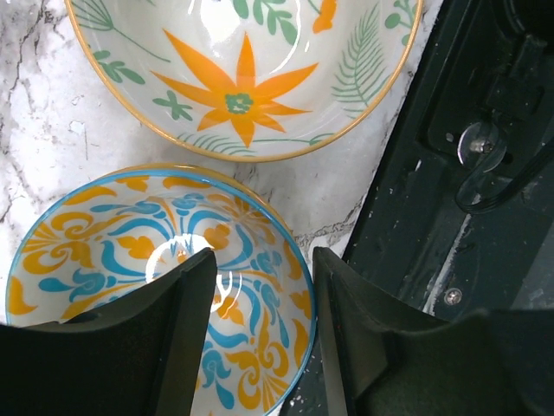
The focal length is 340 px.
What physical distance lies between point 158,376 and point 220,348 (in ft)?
0.339

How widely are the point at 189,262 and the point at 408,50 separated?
4.28 inches

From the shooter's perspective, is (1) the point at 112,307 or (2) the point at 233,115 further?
(2) the point at 233,115

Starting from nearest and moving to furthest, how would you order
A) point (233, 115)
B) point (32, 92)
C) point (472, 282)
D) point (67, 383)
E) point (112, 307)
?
point (67, 383) → point (112, 307) → point (233, 115) → point (32, 92) → point (472, 282)

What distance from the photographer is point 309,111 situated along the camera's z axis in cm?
14.0

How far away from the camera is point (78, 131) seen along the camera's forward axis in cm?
17.7

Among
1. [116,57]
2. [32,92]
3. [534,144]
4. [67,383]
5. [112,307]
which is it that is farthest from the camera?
[534,144]

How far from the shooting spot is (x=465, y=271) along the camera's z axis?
21.9cm

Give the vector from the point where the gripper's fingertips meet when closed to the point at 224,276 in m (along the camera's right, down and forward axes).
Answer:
(-0.022, 0.015, 0.030)

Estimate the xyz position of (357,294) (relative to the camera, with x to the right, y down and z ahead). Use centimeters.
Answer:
(2.1, 2.2, 9.1)

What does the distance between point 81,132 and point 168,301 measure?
133 millimetres

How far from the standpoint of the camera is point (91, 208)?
13.1cm

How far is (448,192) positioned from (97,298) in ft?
0.671

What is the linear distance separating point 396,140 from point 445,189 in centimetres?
4.4

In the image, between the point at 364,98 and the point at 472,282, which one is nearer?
the point at 364,98

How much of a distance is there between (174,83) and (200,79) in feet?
0.052

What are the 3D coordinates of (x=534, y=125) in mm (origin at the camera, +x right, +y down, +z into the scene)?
(149, -51, 197)

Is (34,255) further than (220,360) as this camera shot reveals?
No

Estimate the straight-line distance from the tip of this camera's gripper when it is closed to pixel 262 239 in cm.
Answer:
0.7

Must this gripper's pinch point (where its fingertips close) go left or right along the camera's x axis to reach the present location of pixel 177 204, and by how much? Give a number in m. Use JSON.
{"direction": "left", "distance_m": 0.039}

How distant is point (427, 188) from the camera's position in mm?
206

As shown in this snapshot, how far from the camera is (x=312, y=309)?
0.133 m

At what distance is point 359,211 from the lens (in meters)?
0.205

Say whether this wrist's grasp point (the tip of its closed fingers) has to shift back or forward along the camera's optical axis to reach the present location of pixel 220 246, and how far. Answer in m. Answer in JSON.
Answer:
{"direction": "forward", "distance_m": 0.025}

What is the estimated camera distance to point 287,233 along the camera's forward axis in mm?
128

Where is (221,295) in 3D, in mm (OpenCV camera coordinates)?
(-32, 44, 182)

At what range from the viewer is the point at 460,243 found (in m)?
0.215
